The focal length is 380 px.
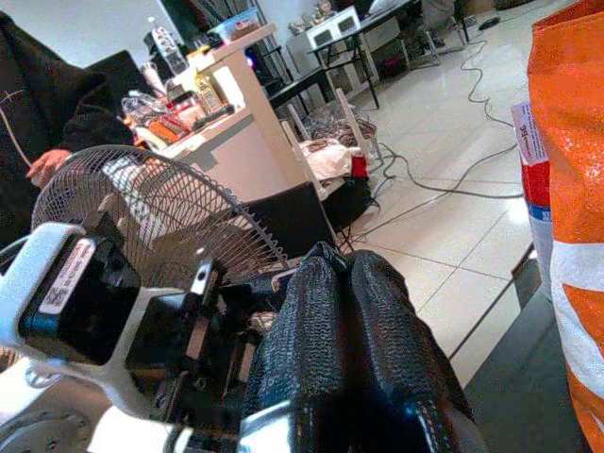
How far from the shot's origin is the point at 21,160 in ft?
2.79

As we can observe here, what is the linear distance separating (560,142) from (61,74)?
3.369 feet

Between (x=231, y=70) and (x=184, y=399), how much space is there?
47.32 inches

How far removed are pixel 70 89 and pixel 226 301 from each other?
0.93 m

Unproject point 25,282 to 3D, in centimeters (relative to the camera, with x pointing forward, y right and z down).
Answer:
(12.8, -9.3, 1.9)

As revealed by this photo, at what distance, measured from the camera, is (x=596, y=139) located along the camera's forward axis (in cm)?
17.8

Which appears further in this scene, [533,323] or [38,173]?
[38,173]

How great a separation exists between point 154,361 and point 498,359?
0.40 m

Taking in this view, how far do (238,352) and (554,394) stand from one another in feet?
1.12

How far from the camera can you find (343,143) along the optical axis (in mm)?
1633

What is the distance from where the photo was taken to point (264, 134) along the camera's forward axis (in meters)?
1.28

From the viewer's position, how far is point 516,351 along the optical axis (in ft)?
1.37

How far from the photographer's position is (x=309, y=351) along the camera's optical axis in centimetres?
6.1

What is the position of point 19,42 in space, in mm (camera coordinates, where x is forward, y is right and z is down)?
(859, -642, -418)

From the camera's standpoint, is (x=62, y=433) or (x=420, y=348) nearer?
(x=420, y=348)

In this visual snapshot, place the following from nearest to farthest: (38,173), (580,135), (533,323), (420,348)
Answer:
(420,348) → (580,135) → (533,323) → (38,173)

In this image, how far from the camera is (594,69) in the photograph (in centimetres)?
17.0

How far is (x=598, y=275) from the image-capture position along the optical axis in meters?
0.21

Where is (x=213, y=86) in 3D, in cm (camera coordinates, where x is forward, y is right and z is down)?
(130.1, -30.3, -48.1)

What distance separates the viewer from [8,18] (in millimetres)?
857

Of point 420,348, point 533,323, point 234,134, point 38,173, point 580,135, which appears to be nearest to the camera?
point 420,348

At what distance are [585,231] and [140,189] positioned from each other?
38.9 cm

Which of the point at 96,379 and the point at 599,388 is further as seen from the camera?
the point at 599,388
